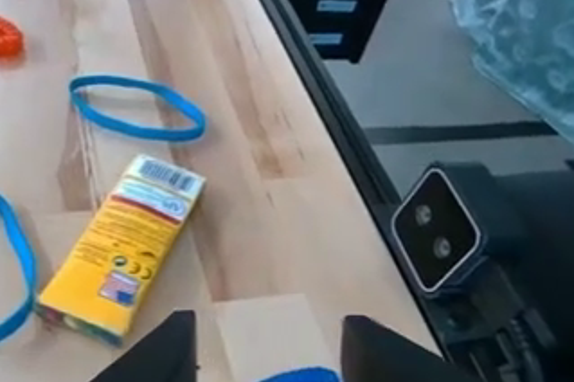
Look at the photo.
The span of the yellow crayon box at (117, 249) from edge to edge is 4cm.
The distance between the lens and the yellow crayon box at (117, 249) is 24cm.
